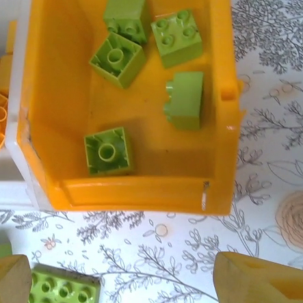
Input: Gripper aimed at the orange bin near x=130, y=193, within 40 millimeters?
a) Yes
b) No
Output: a)
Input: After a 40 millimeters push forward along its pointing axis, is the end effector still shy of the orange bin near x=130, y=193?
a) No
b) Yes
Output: b)
